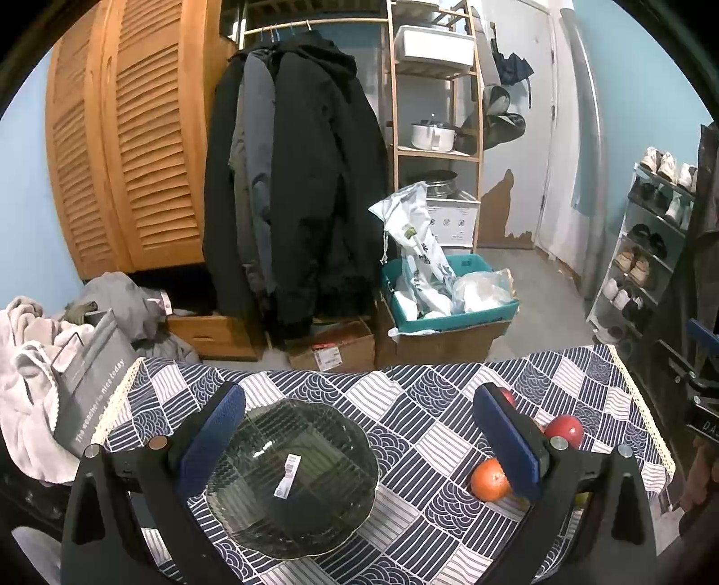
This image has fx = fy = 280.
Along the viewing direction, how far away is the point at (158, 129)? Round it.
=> 0.48 metres.
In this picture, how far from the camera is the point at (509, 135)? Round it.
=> 0.71 metres.
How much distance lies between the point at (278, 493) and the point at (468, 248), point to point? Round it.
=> 0.89 metres.
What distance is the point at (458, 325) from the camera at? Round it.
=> 0.66 metres.
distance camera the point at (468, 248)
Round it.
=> 0.89 metres.
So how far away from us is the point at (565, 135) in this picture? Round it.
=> 1.19 metres.
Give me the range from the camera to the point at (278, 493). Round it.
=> 0.31 metres.
